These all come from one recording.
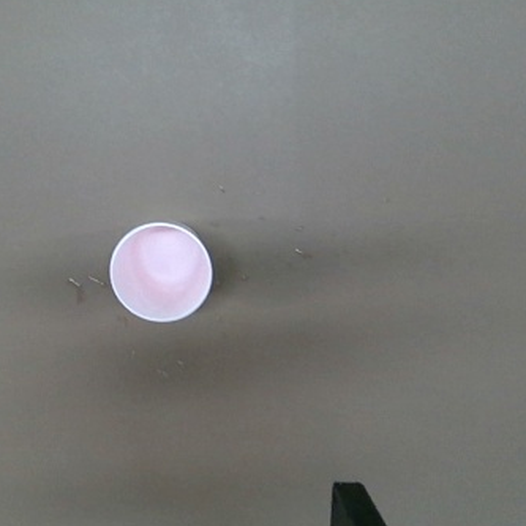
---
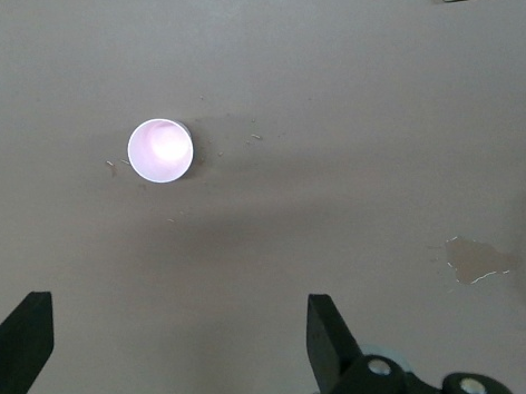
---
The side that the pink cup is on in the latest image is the left.
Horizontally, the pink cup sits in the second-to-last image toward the left.
